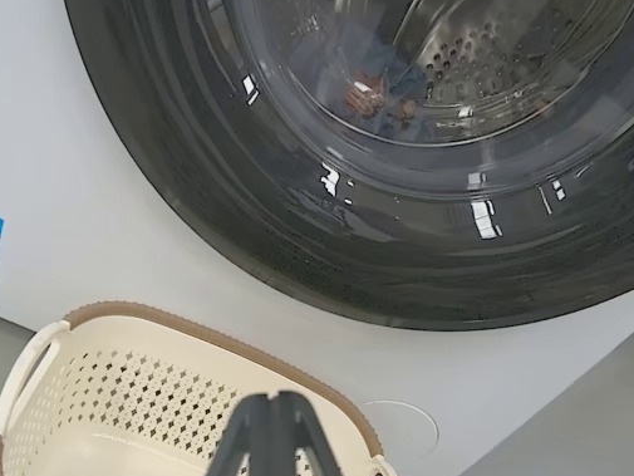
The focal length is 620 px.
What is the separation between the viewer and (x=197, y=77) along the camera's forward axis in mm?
394

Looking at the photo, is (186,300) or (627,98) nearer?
(627,98)

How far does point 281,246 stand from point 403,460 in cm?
30.9

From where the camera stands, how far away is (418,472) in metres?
0.633

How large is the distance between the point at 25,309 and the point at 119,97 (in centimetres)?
25.3

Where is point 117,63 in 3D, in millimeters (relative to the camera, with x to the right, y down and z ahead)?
(-123, -106, 381)

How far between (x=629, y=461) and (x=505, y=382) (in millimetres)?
567

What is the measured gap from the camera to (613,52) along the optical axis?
1.340 ft

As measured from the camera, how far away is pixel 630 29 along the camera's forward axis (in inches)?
15.70

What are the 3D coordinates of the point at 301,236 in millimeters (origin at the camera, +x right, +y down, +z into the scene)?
(-13, 1, 439)

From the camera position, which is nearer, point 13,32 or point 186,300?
point 13,32

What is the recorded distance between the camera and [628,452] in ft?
3.199

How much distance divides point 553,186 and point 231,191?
0.728 feet

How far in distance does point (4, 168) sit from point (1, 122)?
0.038 m

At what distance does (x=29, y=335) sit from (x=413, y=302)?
0.365m

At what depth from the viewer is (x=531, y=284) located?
44.0cm

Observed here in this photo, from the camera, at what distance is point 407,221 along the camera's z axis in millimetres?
445

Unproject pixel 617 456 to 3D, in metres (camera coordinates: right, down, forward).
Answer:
(0.468, 0.345, 0.954)

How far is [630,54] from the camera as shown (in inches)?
16.03

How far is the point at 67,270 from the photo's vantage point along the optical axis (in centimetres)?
50.9
